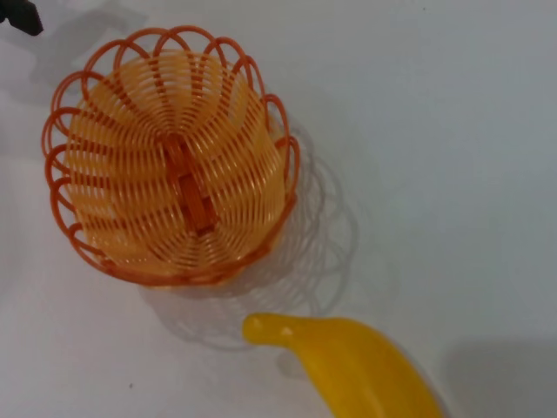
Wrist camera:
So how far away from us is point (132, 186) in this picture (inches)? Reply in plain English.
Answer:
Point (132, 186) appears at a camera distance of 12.0 inches.
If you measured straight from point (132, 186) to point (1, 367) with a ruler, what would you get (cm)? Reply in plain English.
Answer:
The distance of point (132, 186) from point (1, 367) is about 11.4 centimeters.
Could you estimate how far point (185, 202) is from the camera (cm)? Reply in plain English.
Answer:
Point (185, 202) is at a depth of 29.8 centimeters.
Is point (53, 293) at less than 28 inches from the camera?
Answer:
yes
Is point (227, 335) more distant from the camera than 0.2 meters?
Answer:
yes
